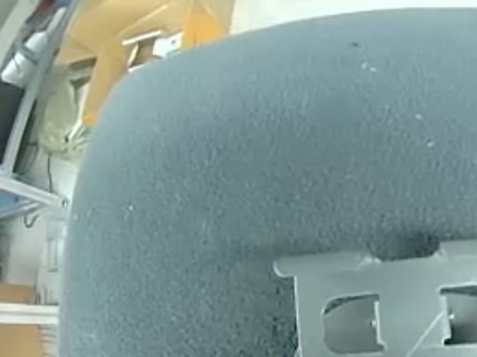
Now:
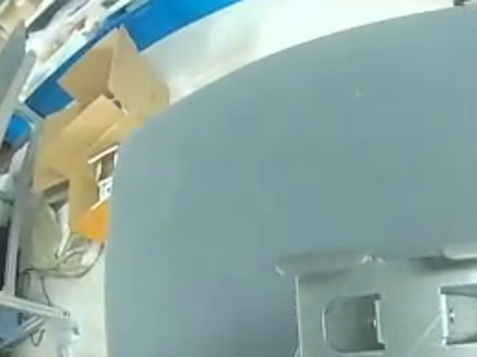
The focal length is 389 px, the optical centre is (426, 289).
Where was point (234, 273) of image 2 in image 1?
out of view
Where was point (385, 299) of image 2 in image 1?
moved
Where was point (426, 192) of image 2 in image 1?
out of view
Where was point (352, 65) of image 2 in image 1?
out of view
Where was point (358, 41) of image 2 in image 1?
out of view
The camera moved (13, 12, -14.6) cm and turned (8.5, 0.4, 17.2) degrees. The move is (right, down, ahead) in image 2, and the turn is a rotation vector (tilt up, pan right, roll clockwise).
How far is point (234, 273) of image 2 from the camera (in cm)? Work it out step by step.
In image 1: out of view, so can't triangulate
Depth by eye ≈ 24.1 cm
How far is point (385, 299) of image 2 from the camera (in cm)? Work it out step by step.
In image 1: it moved, so can't triangulate
Depth by eye ≈ 10.2 cm
